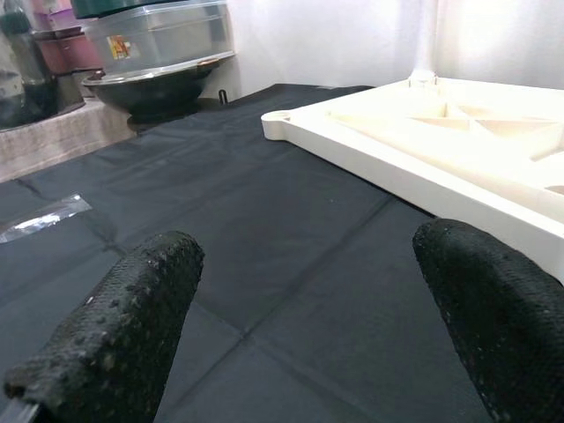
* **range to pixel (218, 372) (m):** 0.22
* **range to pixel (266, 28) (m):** 0.93
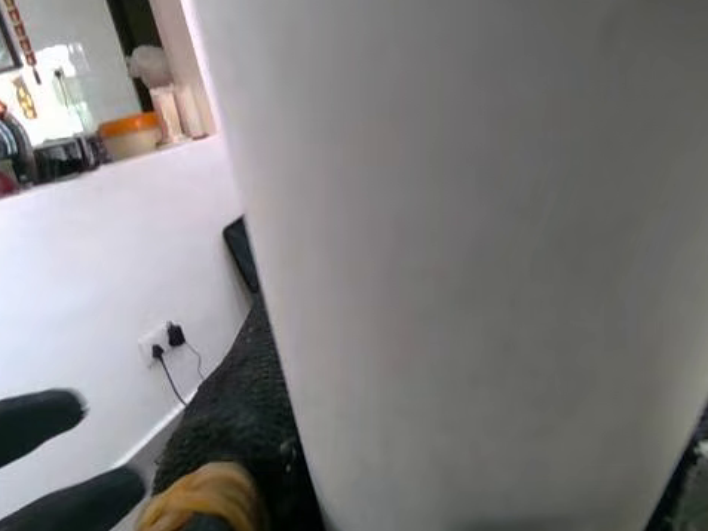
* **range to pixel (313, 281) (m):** 0.06
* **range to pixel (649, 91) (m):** 0.04
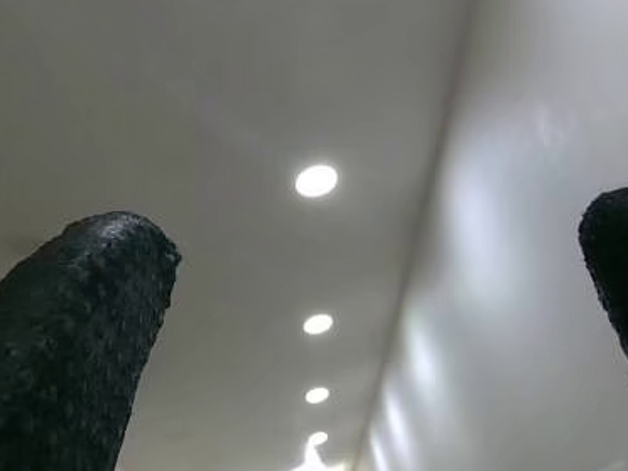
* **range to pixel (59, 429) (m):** 0.07
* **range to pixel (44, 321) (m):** 0.07
